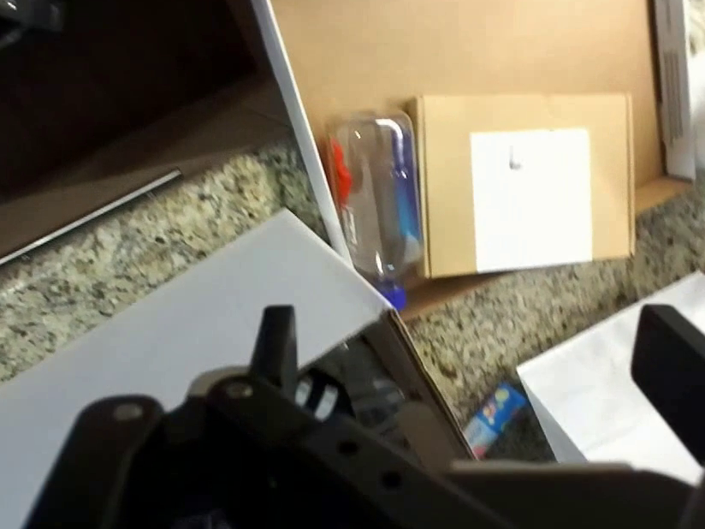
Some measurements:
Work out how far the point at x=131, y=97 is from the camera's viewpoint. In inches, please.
48.6 inches

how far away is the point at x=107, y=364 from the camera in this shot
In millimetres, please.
461 millimetres

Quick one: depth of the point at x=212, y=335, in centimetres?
42.1 centimetres

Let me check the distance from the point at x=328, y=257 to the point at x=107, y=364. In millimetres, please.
182 millimetres

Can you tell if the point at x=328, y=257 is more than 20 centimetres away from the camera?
Yep

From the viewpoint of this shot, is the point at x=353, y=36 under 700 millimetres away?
Yep

